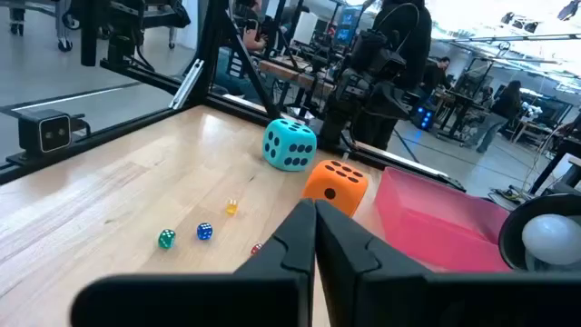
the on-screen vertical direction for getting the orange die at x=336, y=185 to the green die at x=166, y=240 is down
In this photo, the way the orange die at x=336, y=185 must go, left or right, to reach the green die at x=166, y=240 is left.
